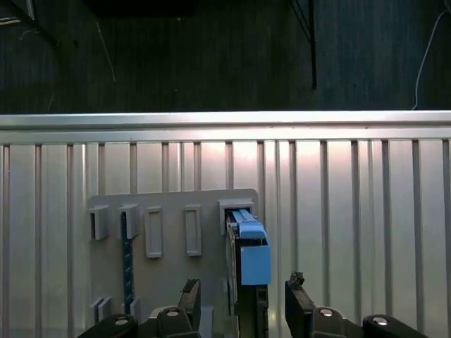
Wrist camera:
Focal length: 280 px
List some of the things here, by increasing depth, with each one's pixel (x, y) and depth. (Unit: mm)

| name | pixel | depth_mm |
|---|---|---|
| blue and black device | [248, 253] | 188 |
| dark blue circuit board | [127, 272] | 319 |

